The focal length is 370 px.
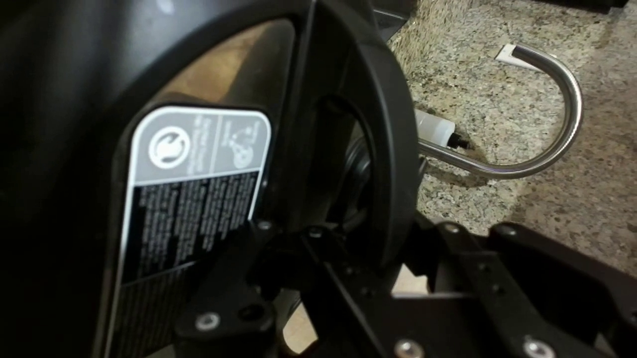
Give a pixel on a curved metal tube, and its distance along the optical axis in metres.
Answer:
[572,109], 0.534 metres

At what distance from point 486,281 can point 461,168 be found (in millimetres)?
605

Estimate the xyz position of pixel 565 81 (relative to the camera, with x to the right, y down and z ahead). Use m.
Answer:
(0.360, -0.145, 0.537)

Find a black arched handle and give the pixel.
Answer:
[398, 149]

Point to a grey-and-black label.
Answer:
(193, 188)

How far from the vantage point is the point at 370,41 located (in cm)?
12.2

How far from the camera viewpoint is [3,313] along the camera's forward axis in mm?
84

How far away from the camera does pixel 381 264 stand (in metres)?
0.130

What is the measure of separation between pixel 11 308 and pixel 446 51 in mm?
922

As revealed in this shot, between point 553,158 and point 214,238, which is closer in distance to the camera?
point 214,238

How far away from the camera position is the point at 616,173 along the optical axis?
62.2 cm

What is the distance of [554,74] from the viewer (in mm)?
548

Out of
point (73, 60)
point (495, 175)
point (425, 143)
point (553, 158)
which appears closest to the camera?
point (73, 60)

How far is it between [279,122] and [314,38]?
3.0 centimetres

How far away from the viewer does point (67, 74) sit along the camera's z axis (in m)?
0.075

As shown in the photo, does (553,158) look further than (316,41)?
Yes

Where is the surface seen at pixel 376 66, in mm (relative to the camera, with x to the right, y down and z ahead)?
(18, -37, 120)

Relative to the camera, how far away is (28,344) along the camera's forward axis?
0.295 ft

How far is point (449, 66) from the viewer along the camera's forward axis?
0.830 meters

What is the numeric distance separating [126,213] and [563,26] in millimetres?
1073
